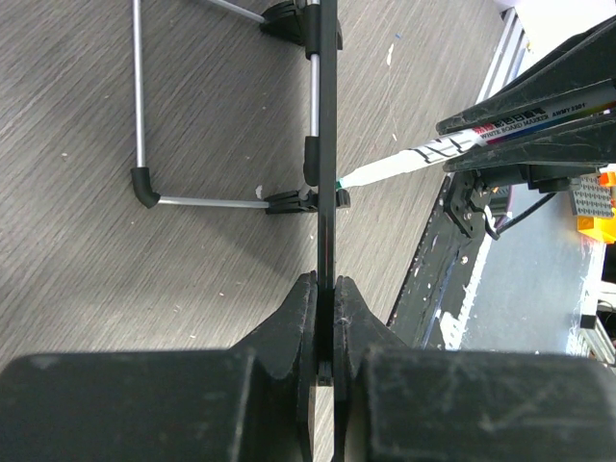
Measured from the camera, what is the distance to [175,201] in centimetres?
28.3

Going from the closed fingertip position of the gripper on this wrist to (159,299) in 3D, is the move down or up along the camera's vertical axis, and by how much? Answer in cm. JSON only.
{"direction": "down", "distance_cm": 2.6}

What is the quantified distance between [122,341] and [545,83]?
0.847 ft

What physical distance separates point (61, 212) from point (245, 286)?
0.129m

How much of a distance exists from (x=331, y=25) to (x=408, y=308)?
354mm

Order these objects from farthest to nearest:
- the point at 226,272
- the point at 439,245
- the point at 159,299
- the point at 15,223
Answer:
the point at 439,245 > the point at 226,272 > the point at 159,299 > the point at 15,223

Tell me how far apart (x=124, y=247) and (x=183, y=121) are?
94 millimetres

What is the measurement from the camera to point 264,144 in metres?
0.331

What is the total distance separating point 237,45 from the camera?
0.320m

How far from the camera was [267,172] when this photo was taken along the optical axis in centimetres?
33.2

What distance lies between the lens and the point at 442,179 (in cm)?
49.5

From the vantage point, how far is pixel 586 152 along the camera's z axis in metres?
0.147

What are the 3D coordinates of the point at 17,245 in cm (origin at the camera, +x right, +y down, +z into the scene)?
(-15.3, 0.8, 22.7)

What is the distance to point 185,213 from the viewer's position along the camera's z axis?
0.287m

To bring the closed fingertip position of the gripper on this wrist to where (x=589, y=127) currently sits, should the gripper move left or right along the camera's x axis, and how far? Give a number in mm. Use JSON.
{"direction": "right", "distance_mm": 96}

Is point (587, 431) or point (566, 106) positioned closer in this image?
point (587, 431)

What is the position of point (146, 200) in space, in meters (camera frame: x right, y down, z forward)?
(-0.102, -0.019, 0.269)

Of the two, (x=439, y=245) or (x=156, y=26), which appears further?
(x=439, y=245)

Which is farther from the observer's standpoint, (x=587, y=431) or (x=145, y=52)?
(x=145, y=52)

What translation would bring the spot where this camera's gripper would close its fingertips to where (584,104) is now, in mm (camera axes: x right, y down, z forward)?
(103, -69, 7)

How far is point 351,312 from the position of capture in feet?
0.337

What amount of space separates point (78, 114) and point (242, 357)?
0.857ft

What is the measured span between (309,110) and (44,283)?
23.7 cm

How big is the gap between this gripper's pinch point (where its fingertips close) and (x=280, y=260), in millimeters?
188

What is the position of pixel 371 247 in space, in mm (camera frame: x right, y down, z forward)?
(62, 17, 405)

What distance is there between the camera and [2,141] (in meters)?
0.225

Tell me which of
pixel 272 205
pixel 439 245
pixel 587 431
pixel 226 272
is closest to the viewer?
pixel 587 431
